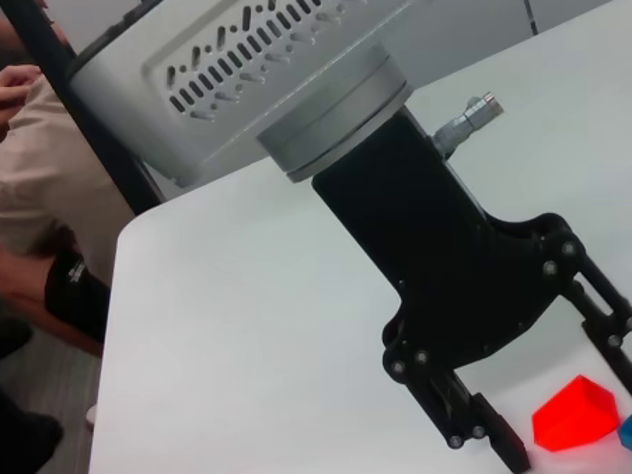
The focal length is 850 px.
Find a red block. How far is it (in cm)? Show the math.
Location: (580, 414)
Edges: (534, 439), (611, 394)
Size in the image = √((611 - 534)² + (439 - 394)²) = 89 px
Physical size ≈ 3.8 cm
Depth = focal length · physical size / size in the image = 850 · 3.8 / 89 = 36.3 cm
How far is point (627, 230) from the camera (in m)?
0.462
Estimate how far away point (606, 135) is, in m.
0.546
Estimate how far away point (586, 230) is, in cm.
47.5
